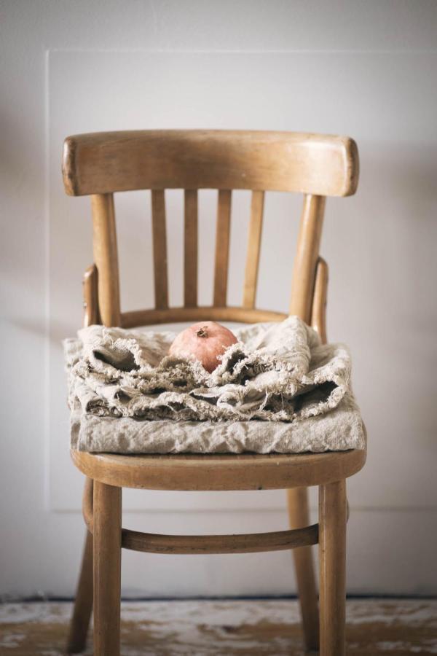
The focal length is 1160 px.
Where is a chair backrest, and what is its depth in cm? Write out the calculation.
Position in the image: (224, 176)
Edge pixels: (69, 193), (355, 189)
Apparent size = √((355 − 69)² + (193 − 189)²) = 286 px
Real size ≈ 44.0 cm
Depth = focal length × real size / apparent size = 1160 × 44.0 / 286 = 178.5 cm
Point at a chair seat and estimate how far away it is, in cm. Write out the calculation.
Position in the image: (219, 469)
Edge pixels: (79, 469), (363, 464)
Apparent size = √((363 − 79)² + (469 − 464)²) = 284 px
Real size ≈ 34.3 cm
Depth = focal length × real size / apparent size = 1160 × 34.3 / 284 = 140.1 cm
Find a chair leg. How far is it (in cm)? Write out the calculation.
Position in the image: (304, 568)
Edge pixels: (296, 487), (313, 649)
Apparent size = √((313 − 296)² + (649 − 487)²) = 163 px
Real size ≈ 26.9 cm
Depth = focal length × real size / apparent size = 1160 × 26.9 / 163 = 191.4 cm
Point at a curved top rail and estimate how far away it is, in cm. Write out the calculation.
Position in the image: (209, 160)
Edge pixels: (63, 160), (357, 162)
Apparent size = √((357 − 63)² + (162 − 160)²) = 294 px
Real size ≈ 45.2 cm
Depth = focal length × real size / apparent size = 1160 × 45.2 / 294 = 178.3 cm
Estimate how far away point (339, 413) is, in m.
1.438
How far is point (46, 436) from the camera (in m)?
2.095
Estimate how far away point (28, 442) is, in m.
2.099
